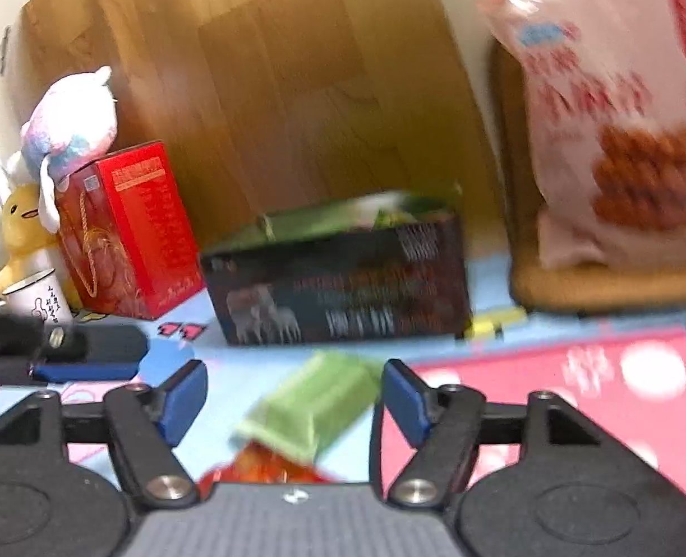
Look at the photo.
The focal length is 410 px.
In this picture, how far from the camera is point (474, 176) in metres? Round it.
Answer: Approx. 0.38 meters.
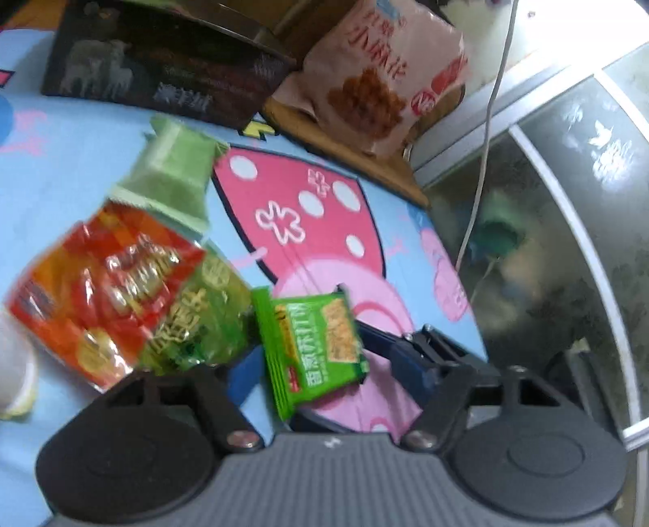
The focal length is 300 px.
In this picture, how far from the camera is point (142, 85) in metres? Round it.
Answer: Approx. 0.15 meters.
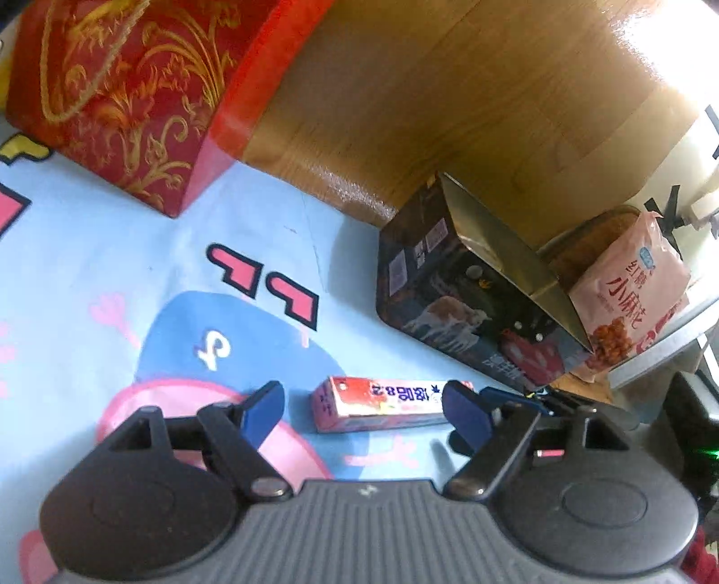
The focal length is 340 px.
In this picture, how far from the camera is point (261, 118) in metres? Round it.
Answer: Approx. 0.23 meters.
